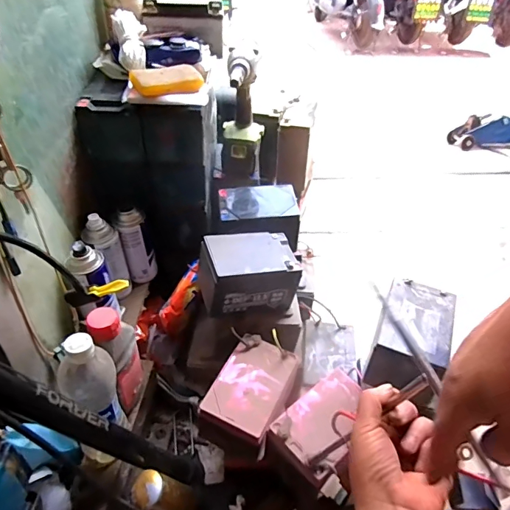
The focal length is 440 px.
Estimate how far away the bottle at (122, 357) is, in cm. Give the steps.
Opposite edges: (92, 310), (135, 406)
True size ≈ 15.2 cm
Size in pixels = √((135 - 92)² + (406 - 310)²) = 105 px
Depth = focal length × true size / size in pixels = 440 × 15.2 / 105 = 63.7 cm
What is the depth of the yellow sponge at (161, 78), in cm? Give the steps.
Opposite edges: (132, 85), (203, 77)
True size ≈ 11.6 cm
Size in pixels = √((203 - 132)² + (85 - 77)²) = 71 px
Depth = focal length × true size / size in pixels = 440 × 11.6 / 71 = 71.9 cm
